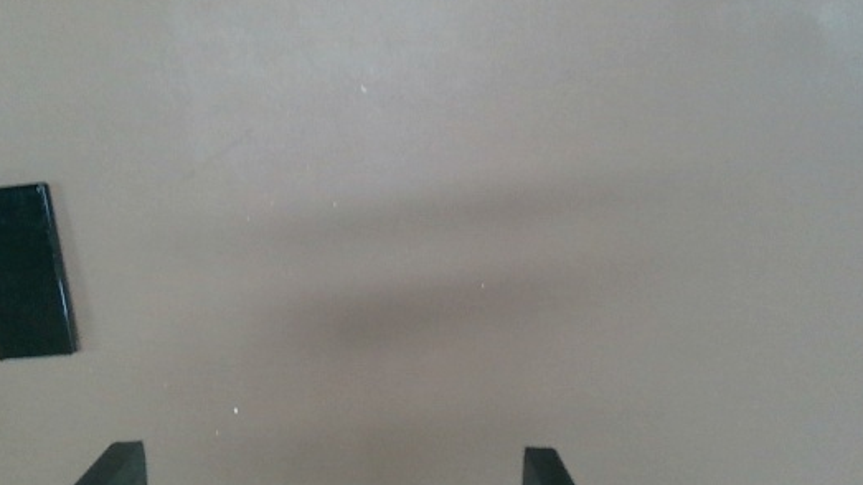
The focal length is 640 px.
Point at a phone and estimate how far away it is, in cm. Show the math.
Position in the image: (10, 218)
Endpoints: (5, 187), (38, 355)
Size in the image = √((38 − 5)² + (355 − 187)²) = 171 px
Physical size ≈ 15.5 cm
Distance from the camera = focal length × physical size / size in the image = 640 × 15.5 / 171 = 58.0 cm
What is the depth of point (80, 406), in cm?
59.0
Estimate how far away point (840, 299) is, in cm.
57.6
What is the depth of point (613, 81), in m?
0.543
